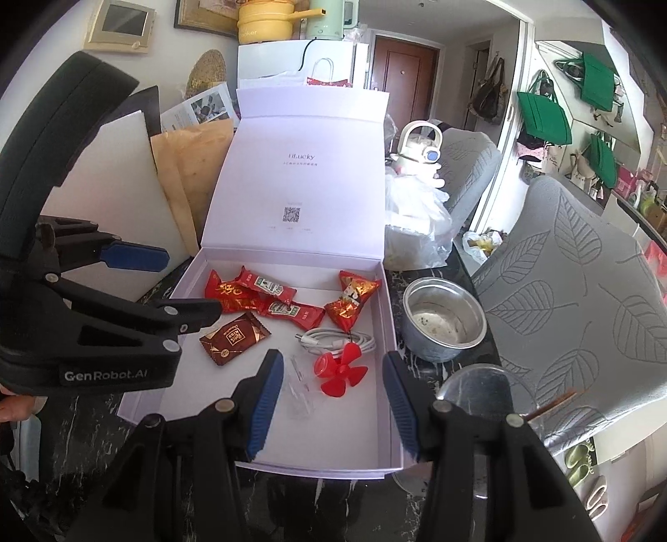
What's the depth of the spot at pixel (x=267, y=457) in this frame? Maybe 7.1 in.
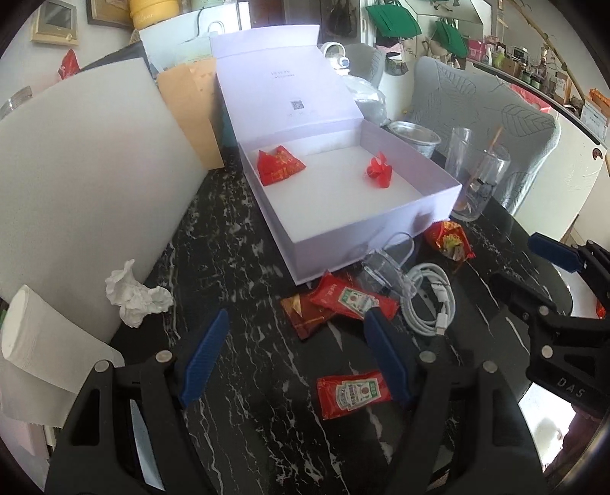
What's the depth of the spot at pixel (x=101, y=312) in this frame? Maybe 6.7 in.
